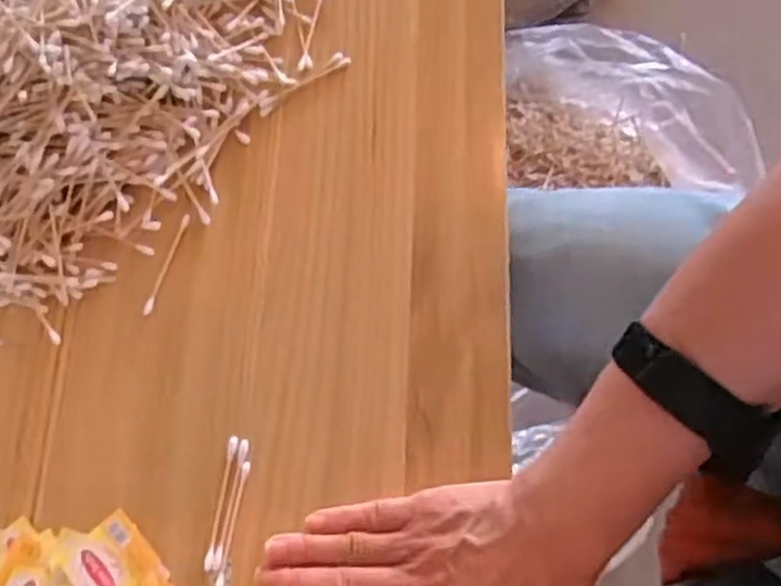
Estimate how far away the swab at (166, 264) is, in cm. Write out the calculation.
Edges: (188, 213), (145, 316)
Real size ≈ 7.4 cm
Size in the image = √((188 − 145)² + (316 − 213)²) = 112 px
Focal length ≈ 770 px
Depth = focal length × real size ÷ size in the image = 770 × 7.4 ÷ 112 = 50.9 cm
